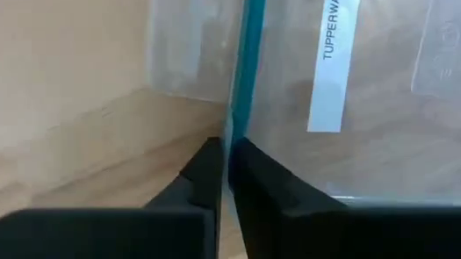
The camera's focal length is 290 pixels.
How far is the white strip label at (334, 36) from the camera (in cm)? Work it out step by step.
Physical span ~ 1.1 cm
Edge pixels: (320, 35), (354, 39)
Span in the image = sqrt((354 - 320)**2 + (39 - 35)**2) = 34 px
Distance from the camera = focal length * physical span / span in the image = 290 * 1.1 / 34 = 9.4 cm
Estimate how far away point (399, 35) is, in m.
0.091
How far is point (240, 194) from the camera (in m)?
0.087
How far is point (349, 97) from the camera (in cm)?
9.7
